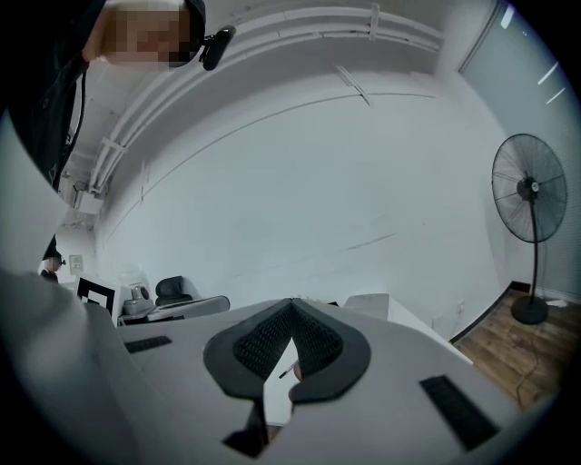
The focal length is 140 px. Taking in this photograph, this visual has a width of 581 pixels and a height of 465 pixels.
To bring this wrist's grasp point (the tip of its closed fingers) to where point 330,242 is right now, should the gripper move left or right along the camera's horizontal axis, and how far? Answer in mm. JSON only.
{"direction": "right", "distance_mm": 226}

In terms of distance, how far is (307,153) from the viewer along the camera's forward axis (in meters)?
0.80

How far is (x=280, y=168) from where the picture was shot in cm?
82.0

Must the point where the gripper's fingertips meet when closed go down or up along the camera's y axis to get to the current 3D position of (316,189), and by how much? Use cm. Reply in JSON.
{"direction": "up", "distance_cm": 30.1}

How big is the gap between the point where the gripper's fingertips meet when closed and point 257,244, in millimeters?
740

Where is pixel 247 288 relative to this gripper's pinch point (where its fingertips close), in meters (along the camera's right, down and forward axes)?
(-0.275, 0.308, 0.709)

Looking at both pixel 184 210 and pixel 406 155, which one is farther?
pixel 184 210

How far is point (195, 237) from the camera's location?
2.993 feet

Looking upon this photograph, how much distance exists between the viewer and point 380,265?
68.4cm

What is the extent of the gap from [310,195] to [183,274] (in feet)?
3.77

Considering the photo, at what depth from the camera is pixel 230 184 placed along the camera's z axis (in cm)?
88.0

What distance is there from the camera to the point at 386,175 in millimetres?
700

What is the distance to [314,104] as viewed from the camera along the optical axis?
80.7 cm

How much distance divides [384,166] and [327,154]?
36.5 cm

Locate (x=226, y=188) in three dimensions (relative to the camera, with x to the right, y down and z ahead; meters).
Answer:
(-0.456, -0.304, 0.884)

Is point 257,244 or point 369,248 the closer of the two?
point 369,248

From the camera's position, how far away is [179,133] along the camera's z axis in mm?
1072

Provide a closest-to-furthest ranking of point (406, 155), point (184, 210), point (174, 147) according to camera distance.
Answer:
point (406, 155) → point (184, 210) → point (174, 147)

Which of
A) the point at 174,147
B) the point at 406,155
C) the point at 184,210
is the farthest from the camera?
the point at 174,147

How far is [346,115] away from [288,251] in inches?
40.12

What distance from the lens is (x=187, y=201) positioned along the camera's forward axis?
3.126ft

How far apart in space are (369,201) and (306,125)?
661 millimetres

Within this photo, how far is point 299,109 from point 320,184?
2.150 feet

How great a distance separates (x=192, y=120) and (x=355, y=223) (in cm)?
187.7

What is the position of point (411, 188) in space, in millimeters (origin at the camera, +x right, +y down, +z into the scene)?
(742, -268, 666)

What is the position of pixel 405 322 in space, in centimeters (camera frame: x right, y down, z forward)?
(44.5, 35.6, 38.4)

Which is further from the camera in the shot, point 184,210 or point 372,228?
point 184,210
